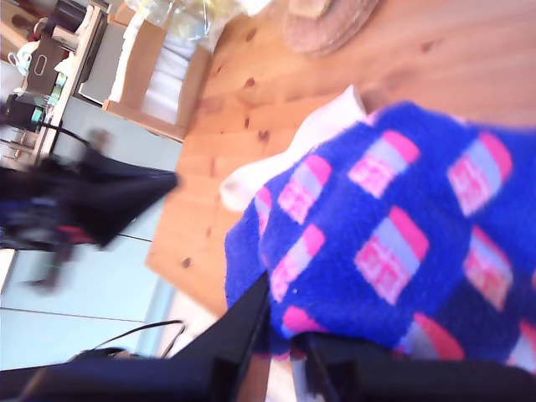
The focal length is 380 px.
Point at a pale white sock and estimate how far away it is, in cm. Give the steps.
Location: (343, 112)
Opposite edges: (222, 203), (360, 99)
Apparent size = √((360 - 222)² + (203 - 99)²) = 173 px
Real size ≈ 22.2 cm
Depth = focal length × real size / apparent size = 380 × 22.2 / 173 = 48.8 cm
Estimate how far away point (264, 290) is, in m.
0.11
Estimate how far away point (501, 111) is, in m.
0.34
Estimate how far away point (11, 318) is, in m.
1.86
